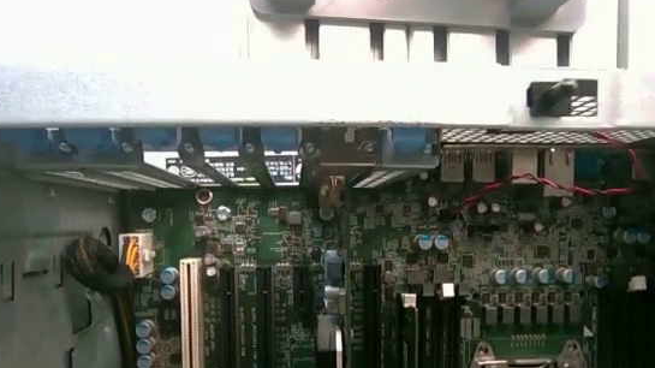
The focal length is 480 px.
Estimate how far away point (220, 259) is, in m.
0.27
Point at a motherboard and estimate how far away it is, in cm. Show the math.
Position in the image: (452, 286)
Edge pixels: (135, 298), (597, 315)
Size in pixels = √((597 - 135)² + (315 - 298)²) = 462 px
Physical size ≈ 27.5 cm
Depth = focal length × physical size / size in pixels = 480 × 27.5 / 462 = 28.6 cm
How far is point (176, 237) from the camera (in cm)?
26.8
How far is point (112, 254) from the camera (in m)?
0.23
